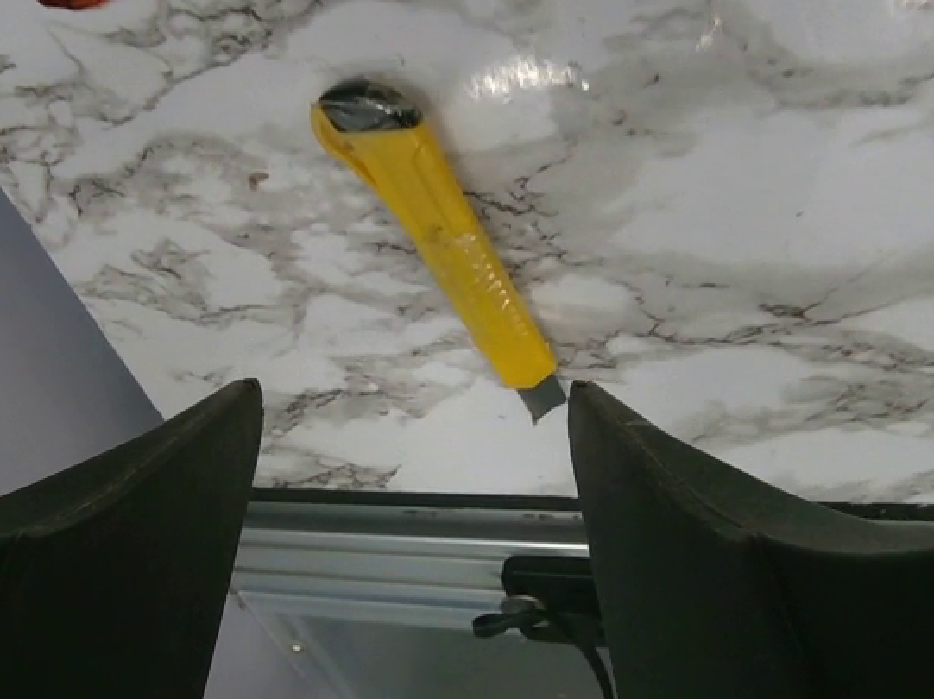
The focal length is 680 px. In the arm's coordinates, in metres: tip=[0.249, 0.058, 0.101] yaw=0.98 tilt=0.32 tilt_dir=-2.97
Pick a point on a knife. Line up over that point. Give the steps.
Knife: pixel (437, 254)
Where the gripper would land: (480, 209)
Error right in the image: about -0.013 m
Error up in the image: about -0.015 m
Image right, in the arm's axes = (cos(yaw), sin(yaw)) = (cos(0.98), sin(0.98)) = (0.557, 0.830)
Image up, in the arm's axes = (-sin(yaw), cos(yaw)) = (-0.830, 0.557)
Move = error right * image right + error up * image up = -0.013 * (0.557, 0.830) + (-0.015) * (-0.830, 0.557) = (0.005, -0.019) m
Target = tip + move = (0.249, 0.058) + (0.005, -0.019) = (0.254, 0.039) m
Distance to move = sqrt(0.005^2 + (-0.019)^2) = 0.01965 m
Lined up before moving (within 0.02 m)? 0.01965 < 0.02, so yes
